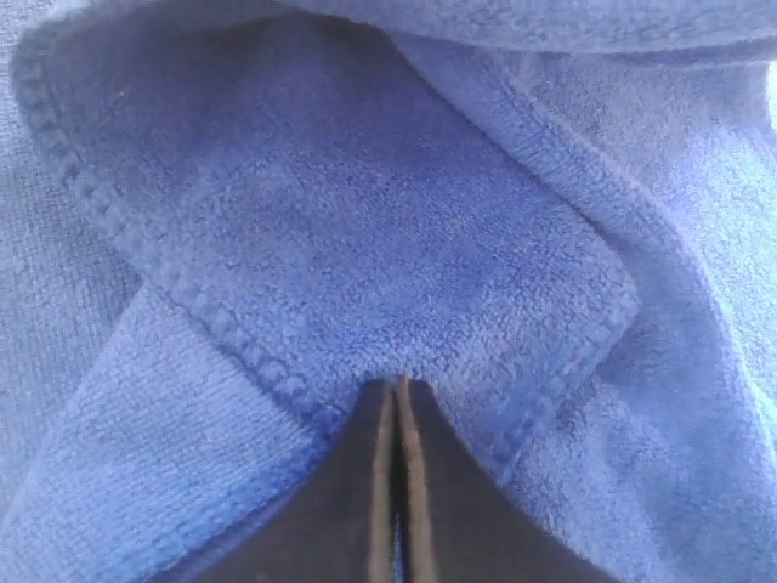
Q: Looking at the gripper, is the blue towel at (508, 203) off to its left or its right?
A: right
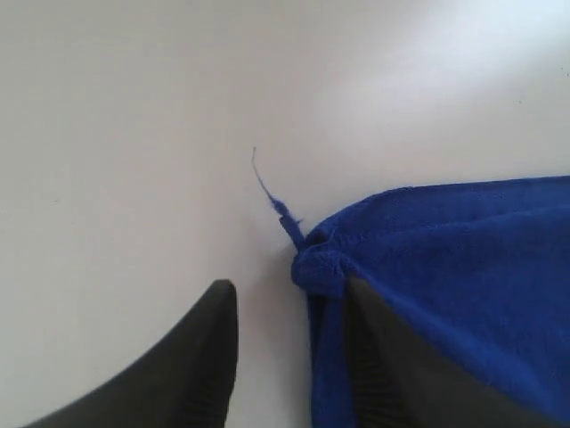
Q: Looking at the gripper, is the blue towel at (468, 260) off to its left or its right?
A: right
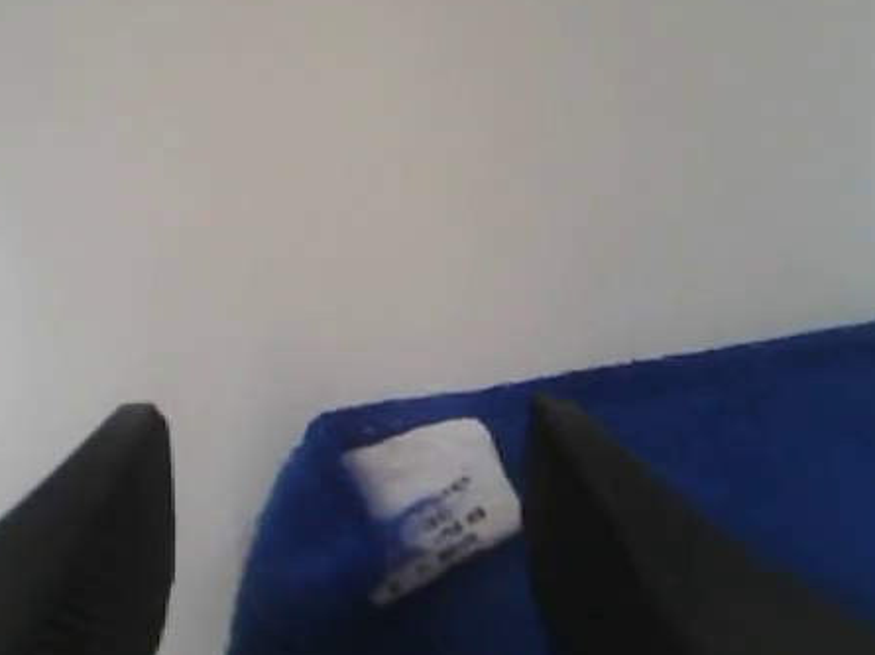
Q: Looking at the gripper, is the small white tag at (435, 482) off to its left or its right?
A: right
